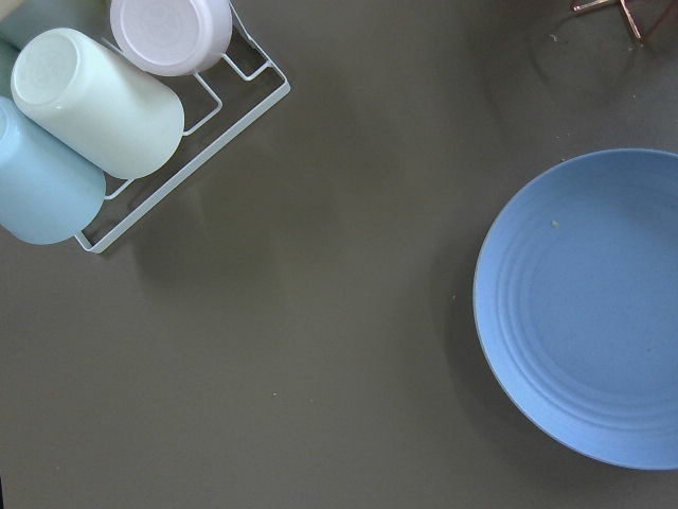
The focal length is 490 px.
Determine whether the spot at x=30, y=92 is positioned farther from the camera than the spot at x=316, y=267. Answer in JSON. Answer: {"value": false}
At what distance from the camera does the spot at x=341, y=268 appear, in millimeters? Answer in JSON. Answer: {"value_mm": 405}
Could you check which is nearer to the camera, the spot at x=524, y=416 or the spot at x=353, y=98? Answer in JSON. Answer: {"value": "spot at x=524, y=416"}
How far is the spot at x=619, y=429 to the spot at x=341, y=268, in millimeters? Answer in JSON. Answer: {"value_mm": 233}
Quick check: how far is the spot at x=353, y=98 from the spot at x=30, y=92, in millimeters? Answer in JSON. Answer: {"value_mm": 242}
